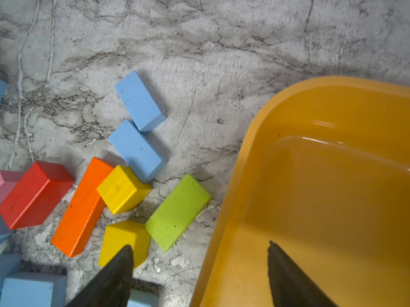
how far till the fingertips are even with the yellow block at x=123, y=238
Measure in centimetres. About 4.1cm
Is the arm lined up on the yellow block at x=123, y=238, give or take 4.7cm? No
For this image, determine the depth of the smooth orange-yellow plastic tray at x=339, y=82. Measure in centimetres. About 9.9cm
Do we move right or left to line up with the smooth orange-yellow plastic tray at x=339, y=82? Right
